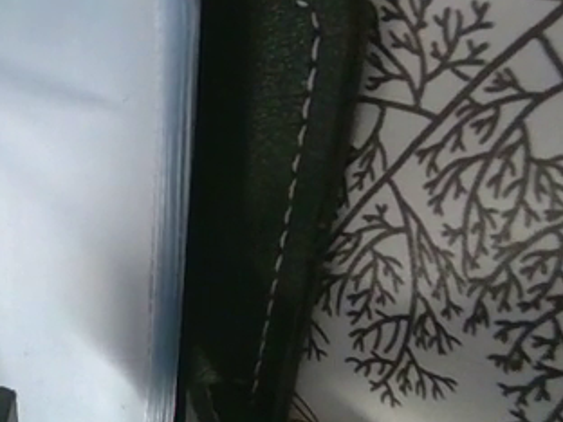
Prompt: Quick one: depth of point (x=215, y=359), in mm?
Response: 92mm

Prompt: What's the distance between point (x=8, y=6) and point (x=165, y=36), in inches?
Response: 1.1in

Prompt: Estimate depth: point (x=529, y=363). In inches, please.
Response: 2.9in

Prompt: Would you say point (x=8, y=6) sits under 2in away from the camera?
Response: nope

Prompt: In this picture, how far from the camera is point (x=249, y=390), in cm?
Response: 9.1cm

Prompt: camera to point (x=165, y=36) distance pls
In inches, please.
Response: 3.0in

